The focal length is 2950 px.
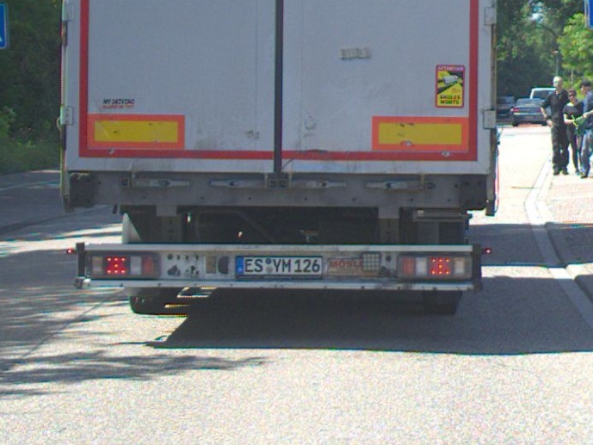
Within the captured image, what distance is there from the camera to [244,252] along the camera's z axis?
64.8ft

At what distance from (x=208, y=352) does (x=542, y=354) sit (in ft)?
6.59

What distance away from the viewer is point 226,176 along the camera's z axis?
55.4 ft

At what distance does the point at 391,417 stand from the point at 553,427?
883mm

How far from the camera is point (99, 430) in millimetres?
13901

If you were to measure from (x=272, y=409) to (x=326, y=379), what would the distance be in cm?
169

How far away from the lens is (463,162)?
16794 millimetres

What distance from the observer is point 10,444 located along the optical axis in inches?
533

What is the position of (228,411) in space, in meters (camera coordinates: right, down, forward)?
(-0.33, 0.92, 14.54)

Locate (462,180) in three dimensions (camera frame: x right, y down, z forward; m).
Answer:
(0.95, -0.24, 16.84)

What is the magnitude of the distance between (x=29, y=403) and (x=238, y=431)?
1967mm

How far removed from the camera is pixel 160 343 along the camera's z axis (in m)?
19.0

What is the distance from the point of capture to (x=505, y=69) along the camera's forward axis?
16919 millimetres

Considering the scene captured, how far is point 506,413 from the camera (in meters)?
14.4

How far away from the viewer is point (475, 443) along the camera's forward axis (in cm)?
1311

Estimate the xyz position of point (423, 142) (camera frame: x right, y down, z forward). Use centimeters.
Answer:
(72, -46, 1684)

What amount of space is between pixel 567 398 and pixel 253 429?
2122 millimetres
